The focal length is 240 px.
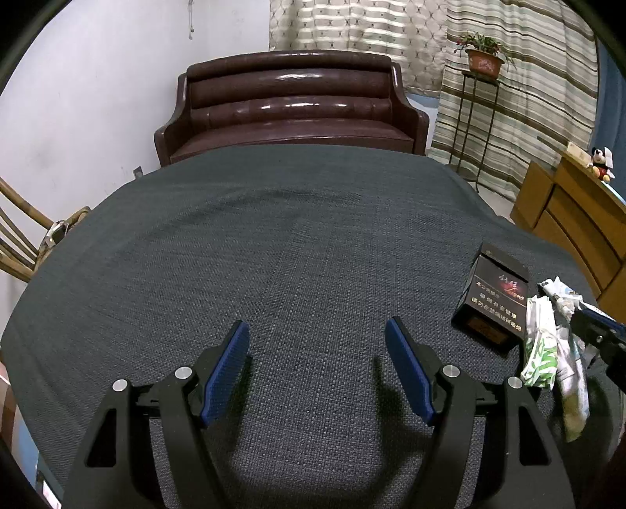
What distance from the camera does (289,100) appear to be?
151.1cm

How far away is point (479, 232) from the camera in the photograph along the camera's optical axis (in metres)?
0.220

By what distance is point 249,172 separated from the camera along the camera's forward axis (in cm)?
34.0

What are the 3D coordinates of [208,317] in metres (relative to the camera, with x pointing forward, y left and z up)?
(0.153, 0.076, -0.037)

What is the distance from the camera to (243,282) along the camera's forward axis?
0.579 ft

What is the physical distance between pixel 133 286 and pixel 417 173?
16.67 inches

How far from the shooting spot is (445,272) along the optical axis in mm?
183

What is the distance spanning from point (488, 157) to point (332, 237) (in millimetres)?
1936

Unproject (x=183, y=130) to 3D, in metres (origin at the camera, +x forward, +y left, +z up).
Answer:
(1.323, 0.945, 0.948)

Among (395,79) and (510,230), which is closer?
(510,230)

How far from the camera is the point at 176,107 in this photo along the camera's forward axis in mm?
1275

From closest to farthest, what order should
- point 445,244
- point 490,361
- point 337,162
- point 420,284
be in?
1. point 490,361
2. point 420,284
3. point 445,244
4. point 337,162

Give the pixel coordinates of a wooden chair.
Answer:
[16, 235]

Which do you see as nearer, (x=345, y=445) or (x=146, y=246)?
(x=345, y=445)

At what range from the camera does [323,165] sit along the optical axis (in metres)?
0.360

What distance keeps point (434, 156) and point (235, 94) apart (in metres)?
1.713

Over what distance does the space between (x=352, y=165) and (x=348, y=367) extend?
32.4cm

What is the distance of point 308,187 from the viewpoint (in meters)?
0.276

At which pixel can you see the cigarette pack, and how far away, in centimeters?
(493,302), 13.7 centimeters
